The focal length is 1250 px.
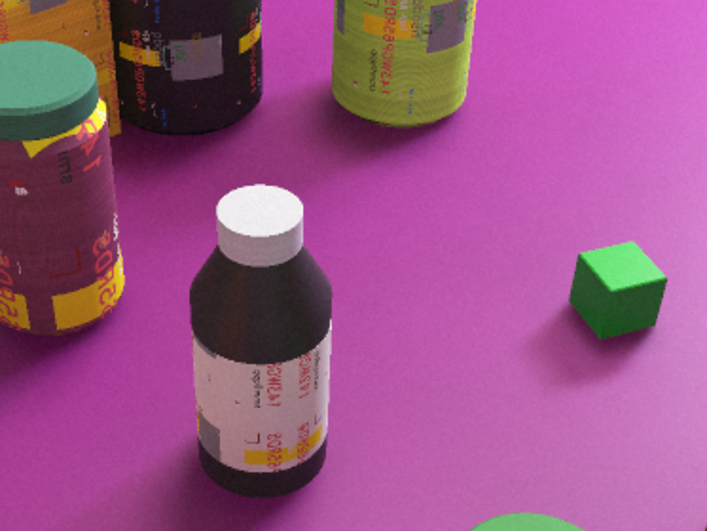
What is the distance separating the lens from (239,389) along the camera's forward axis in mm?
452

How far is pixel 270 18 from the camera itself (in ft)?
2.623

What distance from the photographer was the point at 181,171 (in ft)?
2.173

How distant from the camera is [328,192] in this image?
653mm

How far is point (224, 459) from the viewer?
1.572ft

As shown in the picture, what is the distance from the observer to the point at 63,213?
513 millimetres

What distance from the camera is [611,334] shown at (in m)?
0.570
